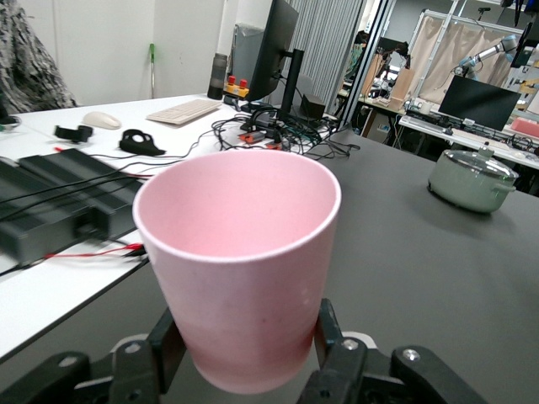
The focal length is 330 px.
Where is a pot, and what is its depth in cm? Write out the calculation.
Position in the image: (470, 180)
Endpoints: (460, 206), (489, 149)
Span in pixels = sqrt((489 - 460)^2 + (206 - 149)^2) = 64 px
True span ≈ 21.4 cm
Distance from the camera = focal length * true span / span in pixels = 330 * 21.4 / 64 = 110.3 cm
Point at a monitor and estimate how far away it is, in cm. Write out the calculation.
Position in the image: (487, 104)
Endpoints: (474, 120), (485, 83)
Span in pixels = sqrt((485 - 474)^2 + (120 - 83)^2) = 39 px
True span ≈ 29.2 cm
Distance from the camera = focal length * true span / span in pixels = 330 * 29.2 / 39 = 247.1 cm
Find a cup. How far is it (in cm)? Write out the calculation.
Position in the image: (237, 225)
Endpoints: (218, 153), (300, 368)
Span in pixels = sqrt((300 - 218)^2 + (368 - 153)^2) = 230 px
True span ≈ 9.9 cm
Distance from the camera = focal length * true span / span in pixels = 330 * 9.9 / 230 = 14.2 cm
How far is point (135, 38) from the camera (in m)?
2.387
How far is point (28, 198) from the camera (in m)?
0.498
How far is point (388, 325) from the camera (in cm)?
52.1
